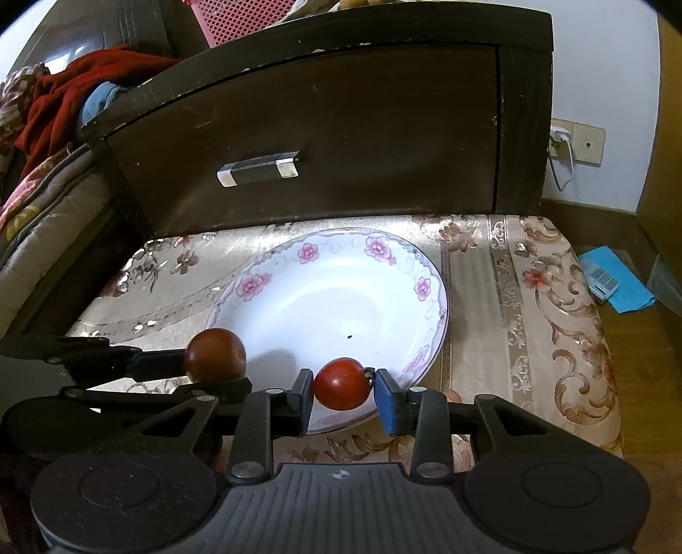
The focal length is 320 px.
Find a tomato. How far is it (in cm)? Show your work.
Position in the image: (342, 384)
Opposite edges: (319, 402), (364, 369)
Apparent span = sqrt((364 - 319)^2 + (402 - 369)^2) = 56 px
Actual span ≈ 2.4 cm
Distance = focal length * actual span / apparent span = 320 * 2.4 / 56 = 13.7 cm
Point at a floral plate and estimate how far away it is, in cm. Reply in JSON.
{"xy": [341, 294], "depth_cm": 25.3}
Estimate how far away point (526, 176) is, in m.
0.23
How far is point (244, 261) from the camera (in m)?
0.32
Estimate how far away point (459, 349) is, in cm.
20.5
